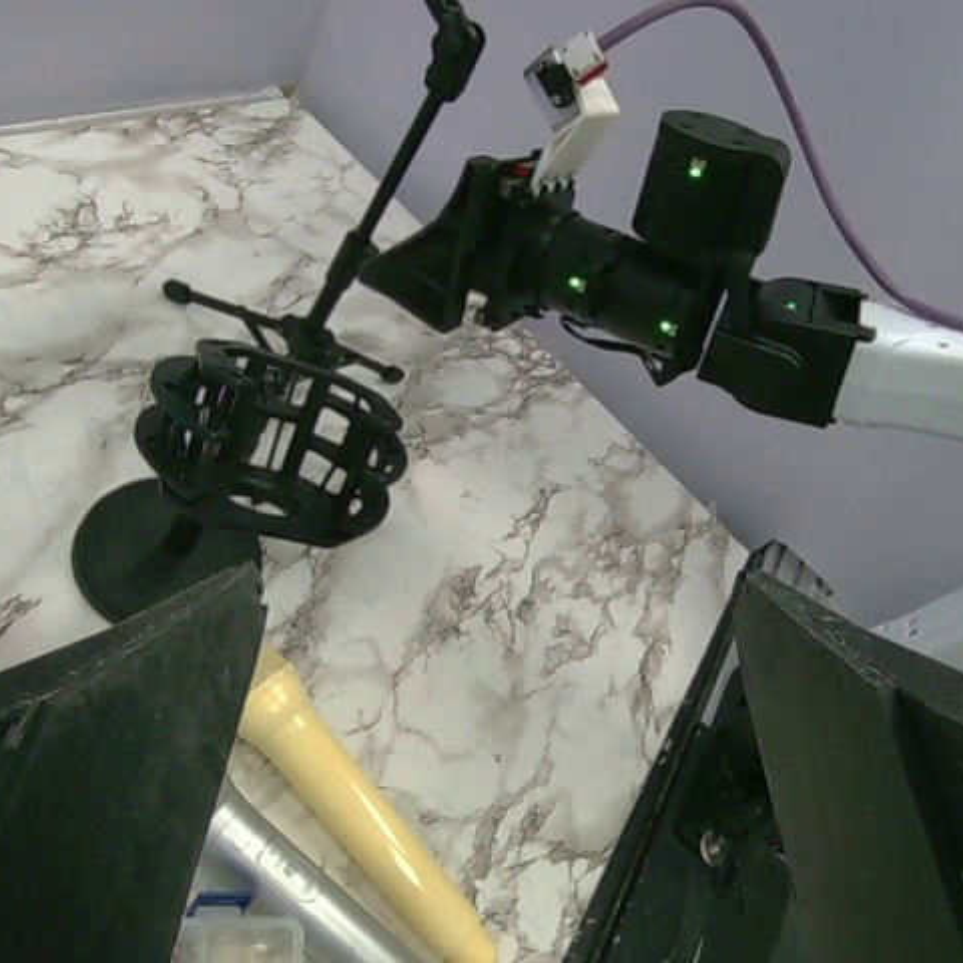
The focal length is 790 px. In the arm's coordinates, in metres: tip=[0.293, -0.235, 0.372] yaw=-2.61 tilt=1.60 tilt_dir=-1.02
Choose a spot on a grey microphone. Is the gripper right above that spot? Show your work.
Grey microphone: at (245, 843)
Where the gripper would land: (127, 947)
Gap right in the image ~ 0.037 m
Gap up in the image ~ 0.045 m
Image right, in the arm's axes = (cos(yaw), sin(yaw)) = (cos(-2.61), sin(-2.61)) = (-0.862, -0.507)
Image up, in the arm's axes = (-sin(yaw), cos(yaw)) = (0.507, -0.862)
Move = gap right * image right + gap up * image up = 0.037 * (-0.862, -0.507) + 0.045 * (0.507, -0.862) = (-0.009, -0.058) m
New position = tip + move = (0.293, -0.235) + (-0.009, -0.058) = (0.284, -0.293) m
Distance to move = sqrt((-0.009)**2 + (-0.058)**2) = 0.059 m
Lined up (within 0.02 m)? 0.059 >= 0.02, so no
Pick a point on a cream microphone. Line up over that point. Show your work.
Cream microphone: at (279, 723)
Where the gripper would land: (127, 947)
Gap right in the image ~ 0.039 m
Gap up in the image ~ 0.107 m
Image right, in the arm's axes = (cos(yaw), sin(yaw)) = (cos(-2.61), sin(-2.61)) = (-0.862, -0.507)
Image up, in the arm's axes = (-sin(yaw), cos(yaw)) = (0.507, -0.862)
Move = gap right * image right + gap up * image up = 0.039 * (-0.862, -0.507) + 0.107 * (0.507, -0.862) = (0.021, -0.112) m
New position = tip + move = (0.293, -0.235) + (0.021, -0.112) = (0.314, -0.347) m
Distance to move = sqrt(0.021**2 + (-0.112)**2) = 0.114 m
Lined up to begin with (within 0.02 m)? 0.114 >= 0.02, so no
